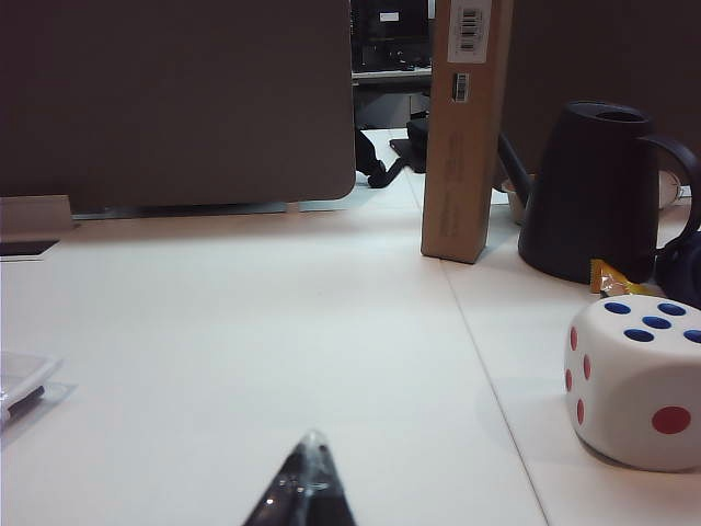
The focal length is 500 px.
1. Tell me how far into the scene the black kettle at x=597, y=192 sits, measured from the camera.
520 millimetres
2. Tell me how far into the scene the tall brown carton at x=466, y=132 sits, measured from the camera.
544 millimetres
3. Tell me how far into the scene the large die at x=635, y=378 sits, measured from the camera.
288 millimetres
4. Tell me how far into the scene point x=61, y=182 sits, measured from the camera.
743 millimetres
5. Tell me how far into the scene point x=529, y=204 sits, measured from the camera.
603 millimetres
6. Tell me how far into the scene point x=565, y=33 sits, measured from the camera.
666 millimetres
